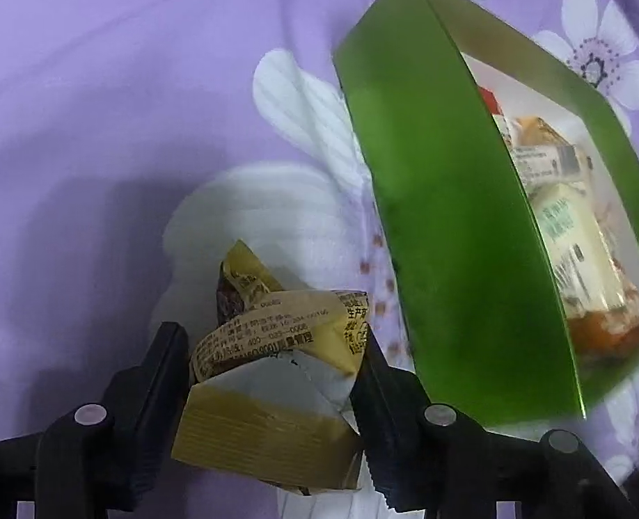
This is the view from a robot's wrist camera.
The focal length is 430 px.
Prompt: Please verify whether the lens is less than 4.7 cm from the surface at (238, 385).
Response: No.

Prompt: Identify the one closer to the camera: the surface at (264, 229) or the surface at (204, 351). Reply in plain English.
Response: Looks like the surface at (204, 351).

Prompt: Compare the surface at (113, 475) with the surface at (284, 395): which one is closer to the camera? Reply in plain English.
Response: Should be the surface at (113, 475).

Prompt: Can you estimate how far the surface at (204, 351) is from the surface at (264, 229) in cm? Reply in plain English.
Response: It comes to 6.8 cm.

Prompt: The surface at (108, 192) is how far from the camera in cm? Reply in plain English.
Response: Close to 12.2 cm.

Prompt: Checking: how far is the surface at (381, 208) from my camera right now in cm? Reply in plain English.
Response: The camera is 18.3 cm from the surface at (381, 208).

